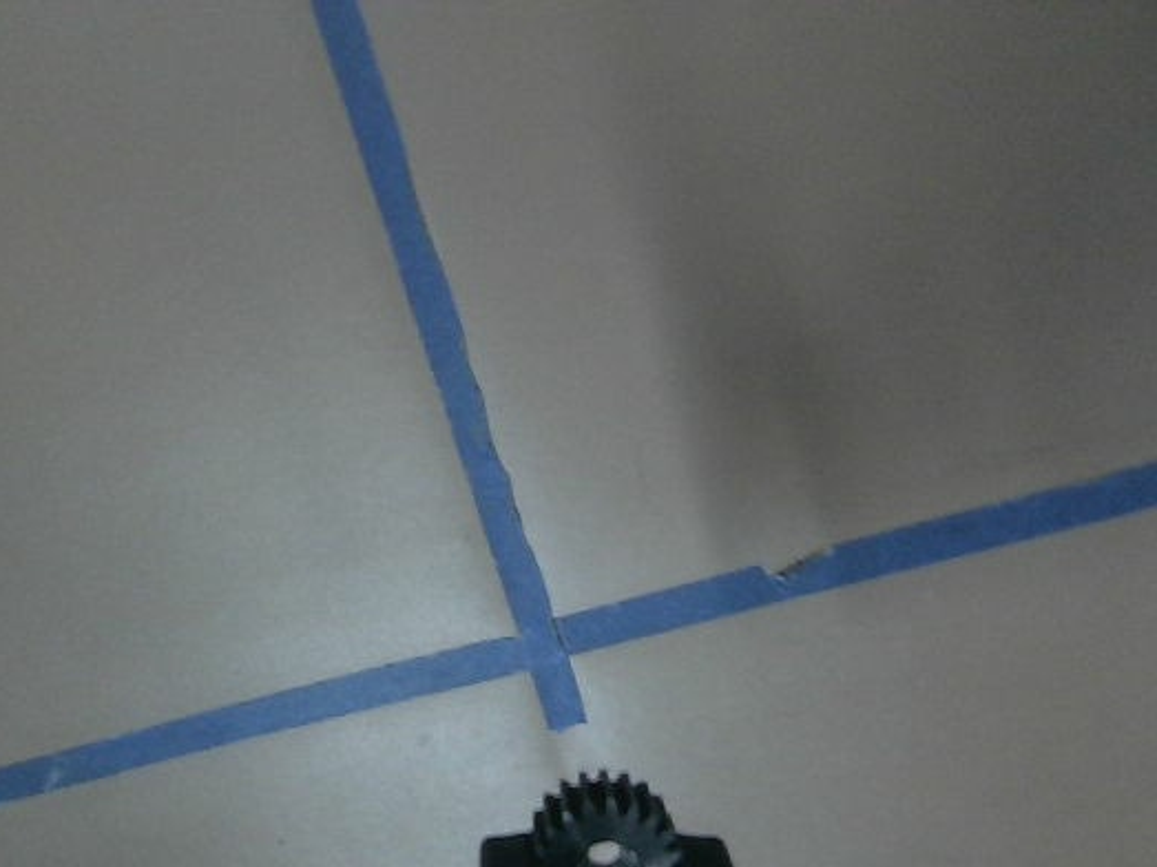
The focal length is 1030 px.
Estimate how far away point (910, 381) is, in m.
0.22
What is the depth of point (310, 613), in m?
0.26
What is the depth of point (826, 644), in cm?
23.9
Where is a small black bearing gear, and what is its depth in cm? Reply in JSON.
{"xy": [602, 839], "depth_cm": 14.8}
